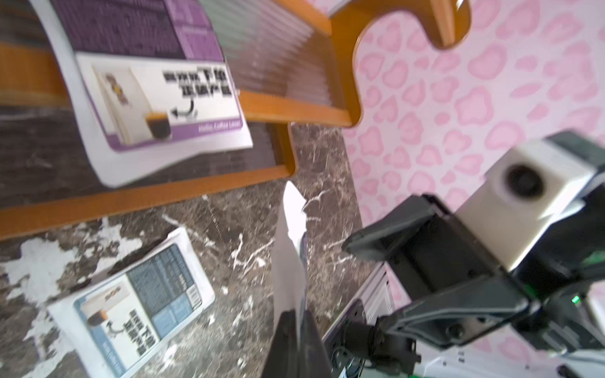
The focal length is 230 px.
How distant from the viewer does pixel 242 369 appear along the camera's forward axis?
1.013 feet

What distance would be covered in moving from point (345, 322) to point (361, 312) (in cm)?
8.6

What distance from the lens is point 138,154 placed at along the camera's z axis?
10.4cm

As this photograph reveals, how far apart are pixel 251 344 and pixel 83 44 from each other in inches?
13.81

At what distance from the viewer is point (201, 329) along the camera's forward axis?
27.5 centimetres

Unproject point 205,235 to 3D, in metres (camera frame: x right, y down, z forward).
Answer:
(-0.126, 0.057, 0.302)

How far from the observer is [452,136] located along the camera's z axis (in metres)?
0.622

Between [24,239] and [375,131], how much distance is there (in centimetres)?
73.6

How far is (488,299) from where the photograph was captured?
145 millimetres

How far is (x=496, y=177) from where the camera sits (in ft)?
0.481

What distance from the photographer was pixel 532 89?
0.526 metres

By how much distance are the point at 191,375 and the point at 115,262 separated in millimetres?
146

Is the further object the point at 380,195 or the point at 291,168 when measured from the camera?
the point at 380,195

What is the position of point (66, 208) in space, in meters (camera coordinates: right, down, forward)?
(-0.195, 0.015, 0.188)

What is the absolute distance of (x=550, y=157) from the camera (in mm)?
129

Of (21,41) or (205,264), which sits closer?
(21,41)

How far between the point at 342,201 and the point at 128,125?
54.4cm

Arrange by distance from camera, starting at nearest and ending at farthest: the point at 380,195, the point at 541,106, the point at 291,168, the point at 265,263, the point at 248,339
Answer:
1. the point at 248,339
2. the point at 265,263
3. the point at 291,168
4. the point at 541,106
5. the point at 380,195

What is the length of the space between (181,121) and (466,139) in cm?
68.9

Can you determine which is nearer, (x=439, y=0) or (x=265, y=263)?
(x=439, y=0)

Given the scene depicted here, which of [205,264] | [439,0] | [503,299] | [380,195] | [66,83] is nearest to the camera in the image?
[66,83]

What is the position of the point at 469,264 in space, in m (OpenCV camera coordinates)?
(0.116, 0.049, 0.165)

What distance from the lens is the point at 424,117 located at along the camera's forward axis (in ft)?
2.136
